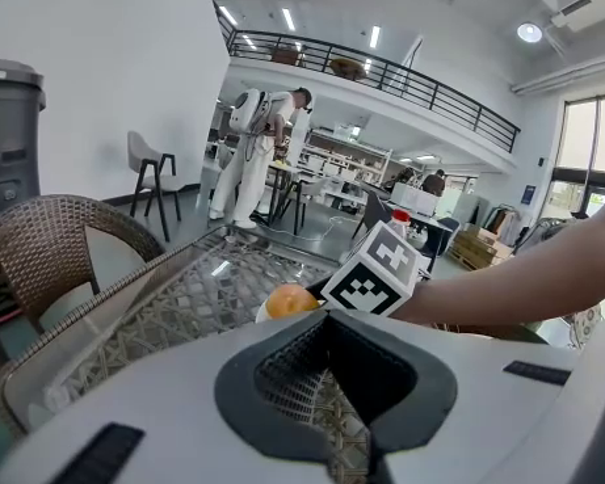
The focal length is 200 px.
Pixel (316, 223) is at a depth of 294cm.
Pixel (234, 50) lies at a distance from pixel (177, 272) of about 566cm.
Pixel (435, 76) lies at roughly 303cm from the camera.
From the viewpoint of this photo, pixel (255, 302) is 36cm away.
In this image, the depth of pixel (234, 50) is roughly 336cm.
In this image, the depth of pixel (177, 272) is roughly 35cm.
From pixel (351, 193) to pixel (316, 223) it is 188cm.
